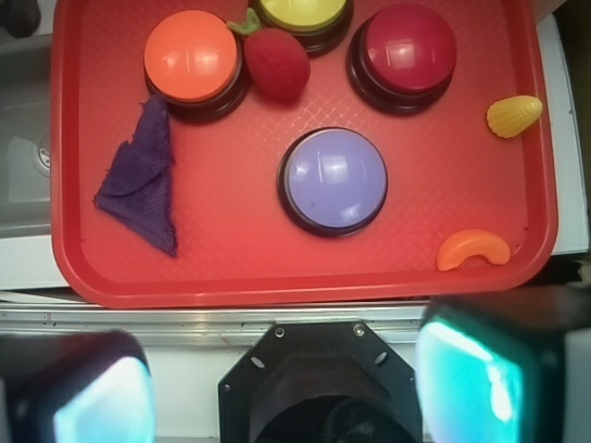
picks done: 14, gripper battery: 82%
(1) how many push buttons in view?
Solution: four buttons
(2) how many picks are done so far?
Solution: 14 picks are done so far.
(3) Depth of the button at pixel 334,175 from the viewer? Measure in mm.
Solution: About 260 millimeters
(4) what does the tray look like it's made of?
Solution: The tray looks like it's made of textured plastic.
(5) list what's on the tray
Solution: round buttons, purple cloth, toy strawberry, toy corn, orange curved piece
